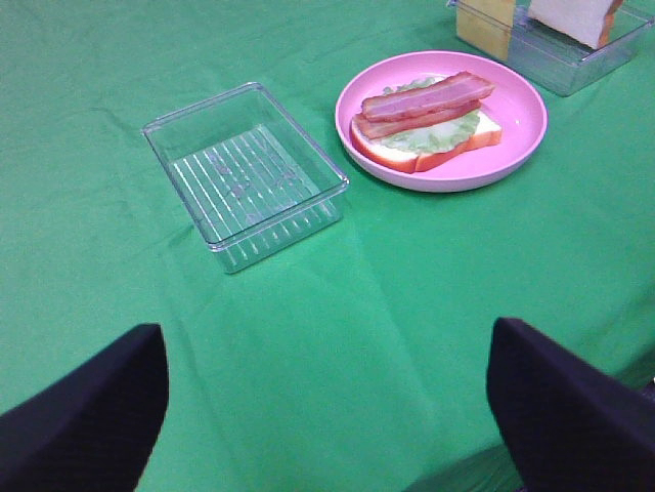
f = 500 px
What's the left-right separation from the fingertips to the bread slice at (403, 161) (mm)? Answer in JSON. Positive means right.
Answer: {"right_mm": 81}
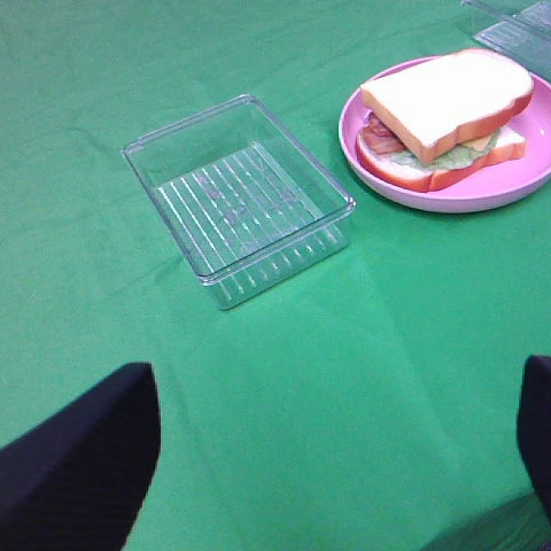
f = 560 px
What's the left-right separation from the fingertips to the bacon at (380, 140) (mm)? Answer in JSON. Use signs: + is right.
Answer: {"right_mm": 45}
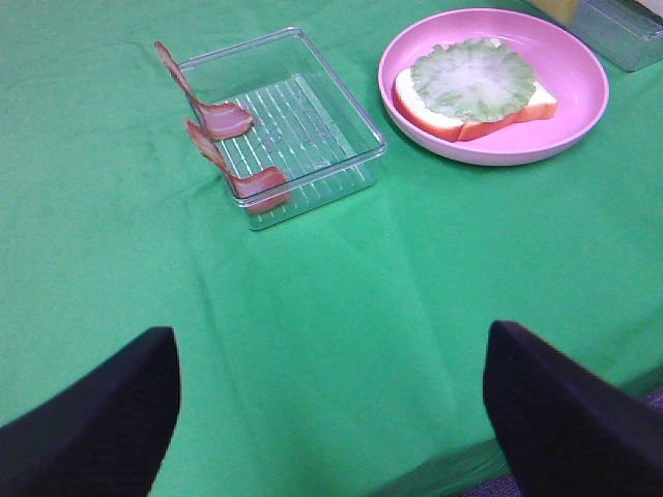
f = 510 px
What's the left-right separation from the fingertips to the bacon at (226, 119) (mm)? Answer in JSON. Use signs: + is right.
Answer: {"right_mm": -95}
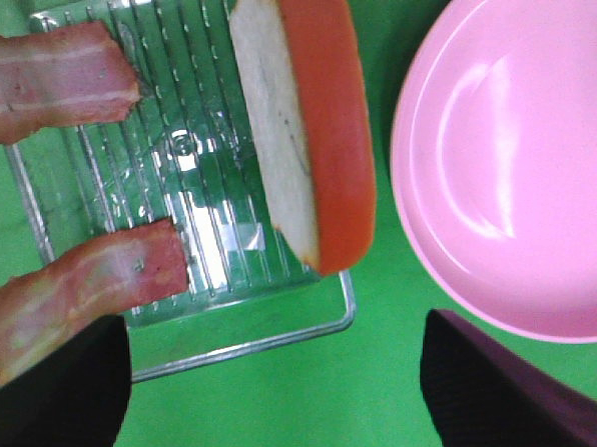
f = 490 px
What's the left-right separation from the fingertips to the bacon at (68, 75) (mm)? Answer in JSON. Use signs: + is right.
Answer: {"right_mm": -100}
